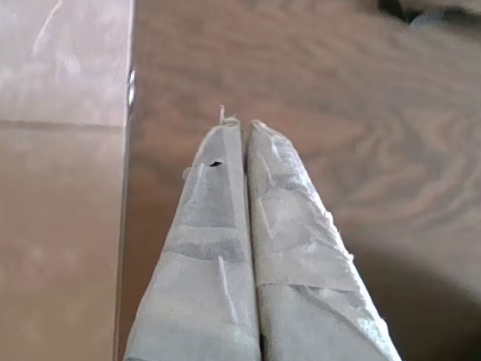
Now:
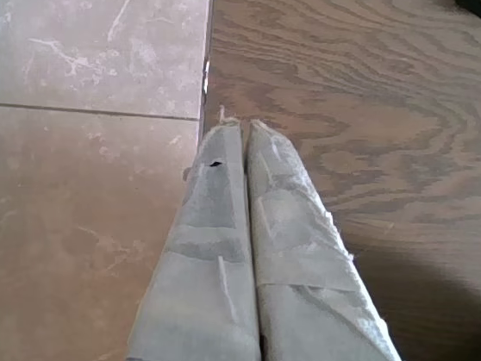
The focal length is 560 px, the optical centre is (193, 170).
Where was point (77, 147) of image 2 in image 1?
[5, 160]
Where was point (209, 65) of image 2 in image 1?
[134, 76]
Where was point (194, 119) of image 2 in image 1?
[120, 129]
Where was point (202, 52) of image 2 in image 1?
[126, 63]
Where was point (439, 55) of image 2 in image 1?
[363, 59]
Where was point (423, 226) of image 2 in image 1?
[352, 230]
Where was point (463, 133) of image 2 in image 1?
[389, 136]
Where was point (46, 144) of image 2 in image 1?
out of view
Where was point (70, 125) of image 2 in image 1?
out of view
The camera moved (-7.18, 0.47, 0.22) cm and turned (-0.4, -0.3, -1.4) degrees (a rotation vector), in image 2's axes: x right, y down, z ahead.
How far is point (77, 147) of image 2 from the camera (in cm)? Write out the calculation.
Match in image 1: (5, 160)
Lens distortion: small
Without the rotation = (5, 160) rotated by (0.4, 0.3, 1.4) degrees = (9, 152)
Disparity in x = 9 - 77 = -68 px
Pixels from centre = 9 - 193 = -184 px
Depth = (focal length * move right - pixels from centre * move ahead) / disparity = (560 * (-7.18) - (-184) * 0.22) / (-68) = (-4020.8 - (-40.48)) / (-68) = -3980.32 / (-68) = 58.5 cm
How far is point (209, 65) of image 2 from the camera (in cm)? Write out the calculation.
Match in image 1: (134, 76)
Lens distortion: small
Without the rotation = (134, 76) rotated by (0.4, 0.3, 1.4) degrees = (139, 71)
Disparity in x = 139 - 209 = -70 px
Pixels from centre = 139 - 193 = -54 px
Depth = (focal length * move right - pixels from centre * move ahead) / disparity = (560 * (-7.18) - (-54) * 0.22) / (-70) = (-4020.8 - (-11.88)) / (-70) = -4008.92 / (-70) = 57.3 cm
